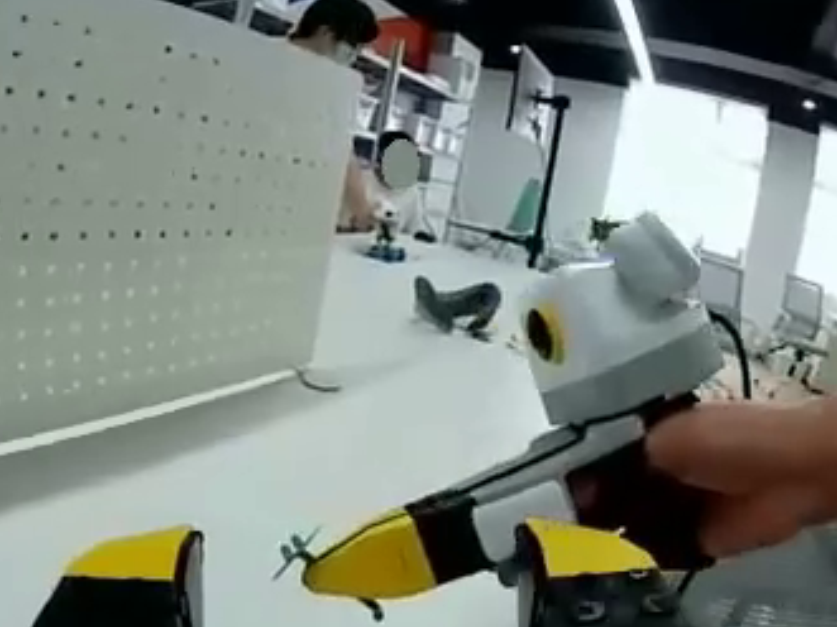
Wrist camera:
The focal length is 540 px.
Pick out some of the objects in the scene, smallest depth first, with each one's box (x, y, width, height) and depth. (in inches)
black curved object: [415, 276, 88, 60]; 39.4 in
gray mesh chair: [698, 250, 45, 74]; 125.5 in
gray mesh chair: [771, 276, 56, 103]; 128.7 in

